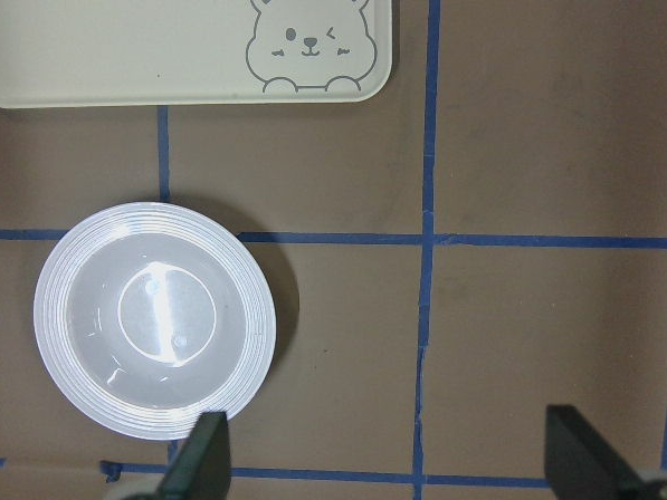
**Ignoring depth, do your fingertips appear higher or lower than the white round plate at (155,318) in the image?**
lower

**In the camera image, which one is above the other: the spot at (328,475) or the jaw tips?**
the jaw tips

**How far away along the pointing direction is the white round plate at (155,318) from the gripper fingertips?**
approximately 332 millimeters

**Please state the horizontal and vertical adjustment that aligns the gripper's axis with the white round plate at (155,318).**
195 millimeters left / 62 millimeters down

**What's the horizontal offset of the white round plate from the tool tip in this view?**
195 millimeters left

